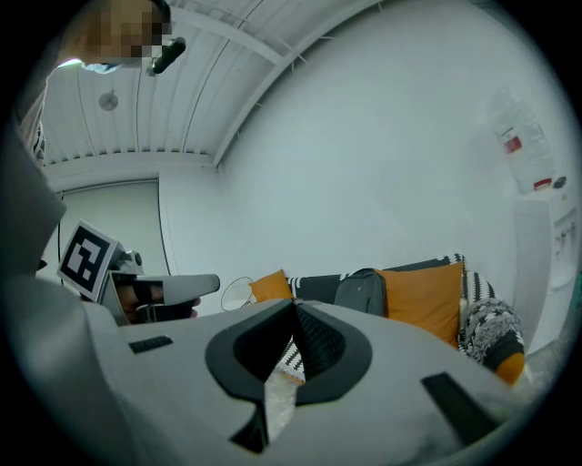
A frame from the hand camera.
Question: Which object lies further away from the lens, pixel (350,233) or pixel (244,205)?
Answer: Pixel (244,205) is the farther one.

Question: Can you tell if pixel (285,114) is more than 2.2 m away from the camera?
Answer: Nope

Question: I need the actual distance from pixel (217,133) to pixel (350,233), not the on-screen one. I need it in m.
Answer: Estimated: 2.343 m.

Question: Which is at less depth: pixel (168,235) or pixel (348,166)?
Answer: Looks like pixel (348,166).

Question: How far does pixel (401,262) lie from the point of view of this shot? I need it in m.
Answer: Roughly 0.729 m.

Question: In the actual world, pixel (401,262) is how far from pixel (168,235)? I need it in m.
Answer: I get 2.469 m.

